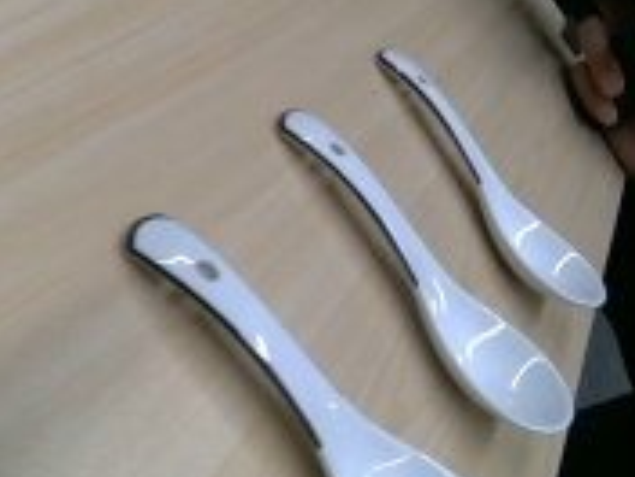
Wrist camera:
point <48, 449> z-depth = 15.4 cm.
point <16, 287> camera range = 16.2 cm.
measured depth of point <142, 240> = 18.7 cm.
point <337, 240> distance from viewpoint = 25.4 cm.
point <214, 251> depth (from camera) = 21.2 cm.
farther item, point <55, 283> vs point <312, 56> = Point <312, 56>.
